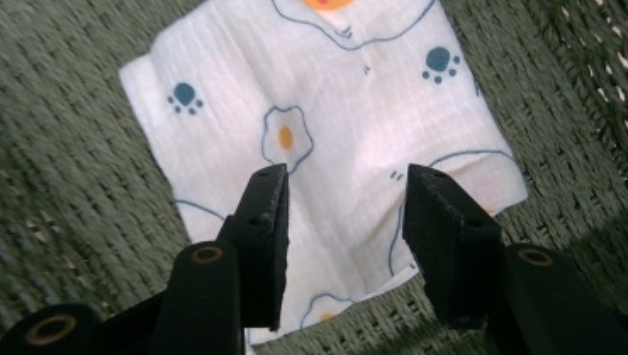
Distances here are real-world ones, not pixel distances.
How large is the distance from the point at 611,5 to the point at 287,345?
20.4 cm

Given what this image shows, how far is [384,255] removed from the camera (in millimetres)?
165

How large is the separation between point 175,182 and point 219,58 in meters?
0.060

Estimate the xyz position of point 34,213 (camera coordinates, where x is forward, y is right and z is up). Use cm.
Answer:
(18.0, -13.7, -1.7)

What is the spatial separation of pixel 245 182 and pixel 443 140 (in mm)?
91

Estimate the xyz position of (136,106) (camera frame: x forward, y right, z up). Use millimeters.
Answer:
(172, -83, 34)

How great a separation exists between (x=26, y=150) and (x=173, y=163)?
8.7cm

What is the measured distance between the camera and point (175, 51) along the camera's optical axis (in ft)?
0.526

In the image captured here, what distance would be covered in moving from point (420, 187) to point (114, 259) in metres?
0.172

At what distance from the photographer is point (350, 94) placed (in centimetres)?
15.7

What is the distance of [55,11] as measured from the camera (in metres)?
0.180

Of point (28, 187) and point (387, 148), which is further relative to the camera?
point (28, 187)

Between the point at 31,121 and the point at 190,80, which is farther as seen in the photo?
the point at 31,121

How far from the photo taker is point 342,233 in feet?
0.545

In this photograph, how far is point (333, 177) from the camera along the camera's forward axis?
16.2cm

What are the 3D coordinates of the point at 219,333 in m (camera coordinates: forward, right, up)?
(0.052, -0.013, -0.022)

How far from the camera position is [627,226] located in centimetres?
17.9

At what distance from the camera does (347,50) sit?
6.18 inches

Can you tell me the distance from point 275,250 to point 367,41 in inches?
4.56

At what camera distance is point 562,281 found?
0.062 meters

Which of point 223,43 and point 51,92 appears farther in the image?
point 51,92
